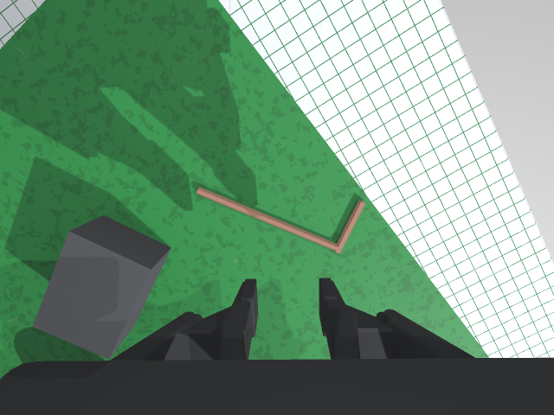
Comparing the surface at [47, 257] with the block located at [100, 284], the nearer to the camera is the block located at [100, 284].
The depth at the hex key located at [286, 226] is 16.0 cm.
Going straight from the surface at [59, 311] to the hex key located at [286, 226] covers 11.8 cm.
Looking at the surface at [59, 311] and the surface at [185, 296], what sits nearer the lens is the surface at [59, 311].
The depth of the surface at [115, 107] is 15.0 cm.
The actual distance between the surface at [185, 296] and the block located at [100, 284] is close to 4.6 cm.
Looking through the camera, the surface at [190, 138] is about 15.4 cm away.
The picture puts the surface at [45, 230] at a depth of 16.6 cm.
